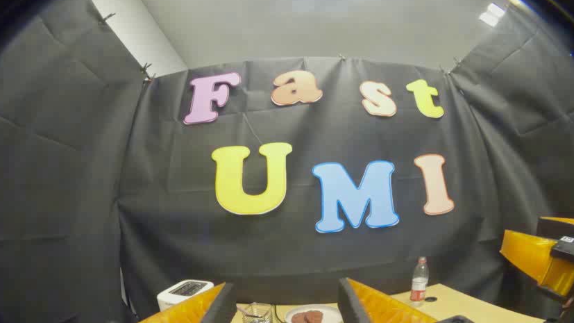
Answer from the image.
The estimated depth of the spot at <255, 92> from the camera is 1116 millimetres.
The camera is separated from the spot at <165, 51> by 2048 millimetres.
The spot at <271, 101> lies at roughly 1084 millimetres from the camera.
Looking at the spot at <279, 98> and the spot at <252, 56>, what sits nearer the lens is the spot at <279, 98>.
